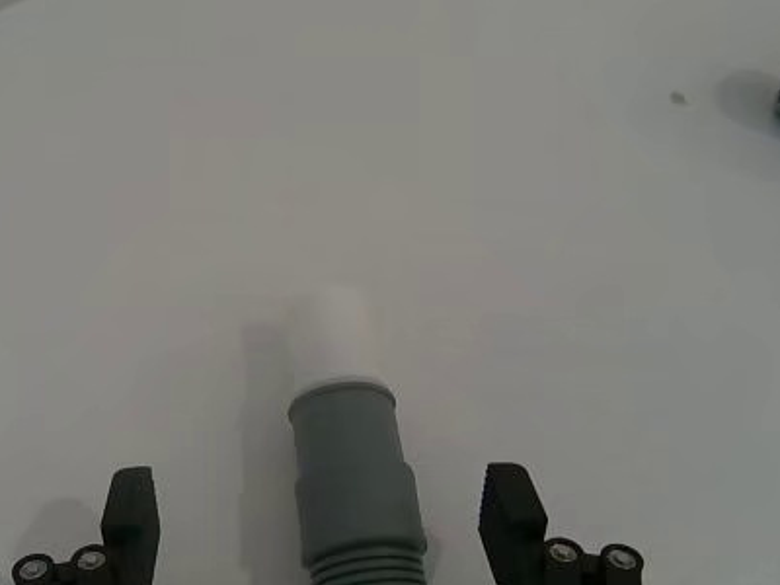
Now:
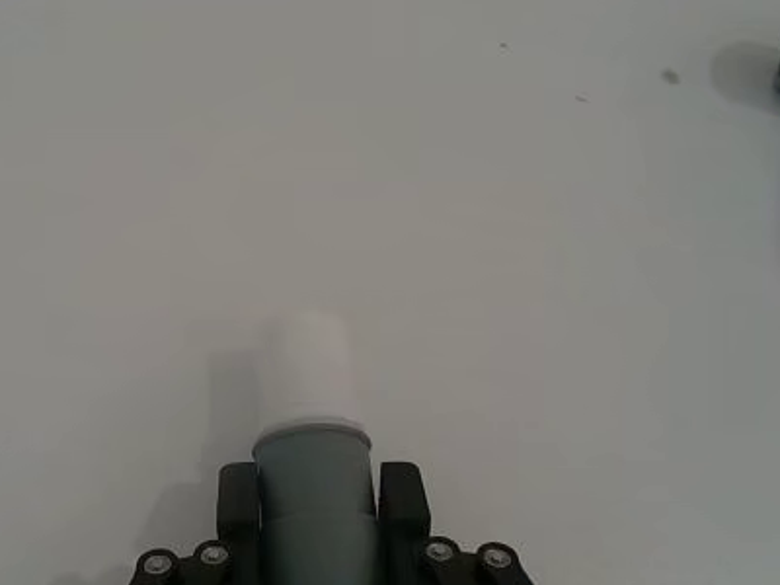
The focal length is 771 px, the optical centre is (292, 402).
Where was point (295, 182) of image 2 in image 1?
[322, 184]
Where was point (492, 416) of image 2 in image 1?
[502, 404]
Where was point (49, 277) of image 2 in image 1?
[91, 263]
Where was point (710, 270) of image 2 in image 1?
[711, 278]
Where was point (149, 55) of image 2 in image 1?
[188, 64]
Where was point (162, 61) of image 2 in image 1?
[201, 70]
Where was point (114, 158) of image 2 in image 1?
[153, 157]
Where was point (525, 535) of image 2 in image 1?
hidden
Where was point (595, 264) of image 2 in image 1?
[602, 269]
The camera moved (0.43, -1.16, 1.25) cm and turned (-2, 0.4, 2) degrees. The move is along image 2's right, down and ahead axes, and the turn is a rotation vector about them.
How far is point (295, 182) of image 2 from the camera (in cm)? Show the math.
In image 1: (322, 184)
Lens distortion: small
Without the rotation = (322, 184) rotated by (2, -0.4, -2) degrees = (309, 154)
Shift in y = 154 − 182 = -28 px
Pixels from centre = 154 − 402 = -248 px
Depth = (focal length × move down − pixels from centre × move ahead) / shift = (771 × (-1.16) − (-248) × 1.25) / (-28) = (-894.36 − (-310)) / (-28) = -584.36 / (-28) = 20.9 cm
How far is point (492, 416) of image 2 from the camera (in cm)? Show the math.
In image 1: (502, 404)
Lens distortion: small
Without the rotation = (502, 404) rotated by (2, -0.4, -2) degrees = (496, 370)
Shift in y = 370 − 416 = -46 px
Pixels from centre = 370 − 402 = -32 px
Depth = (focal length × move down − pixels from centre × move ahead) / shift = (771 × (-1.16) − (-32) × 1.25) / (-46) = (-894.36 − (-40)) / (-46) = -854.36 / (-46) = 18.6 cm
